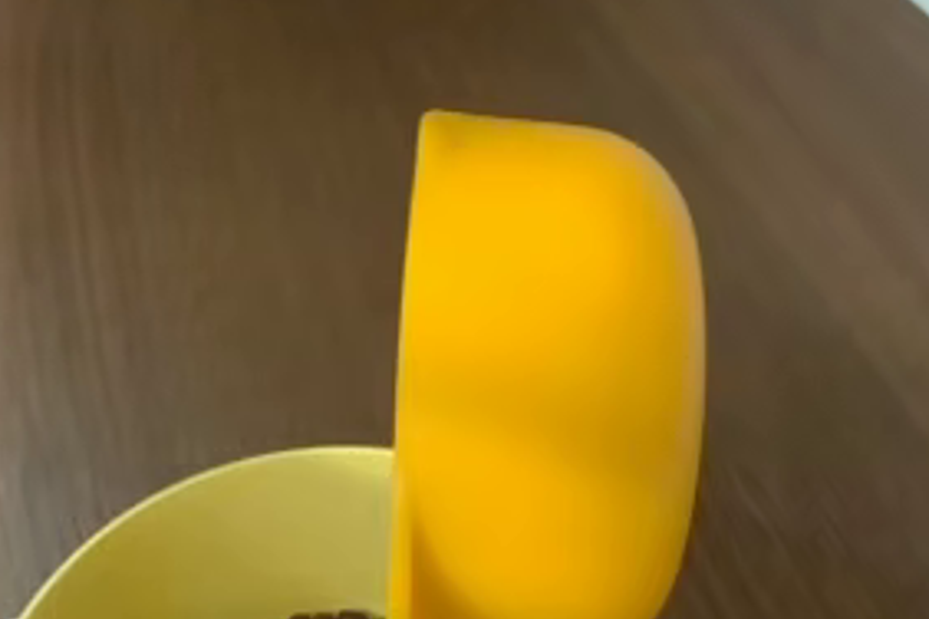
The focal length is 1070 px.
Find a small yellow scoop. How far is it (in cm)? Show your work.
Location: (551, 278)
Edges: (397, 453), (696, 467)
Span in the image = √((696 - 397)² + (467 - 453)²) = 299 px
Actual span ≈ 2.8 cm
Depth = focal length × actual span / span in the image = 1070 × 2.8 / 299 = 10.0 cm
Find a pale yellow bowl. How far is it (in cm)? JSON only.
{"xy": [252, 544], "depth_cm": 22.6}
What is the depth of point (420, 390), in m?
0.096
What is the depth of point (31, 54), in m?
0.506
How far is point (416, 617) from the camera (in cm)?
10.0
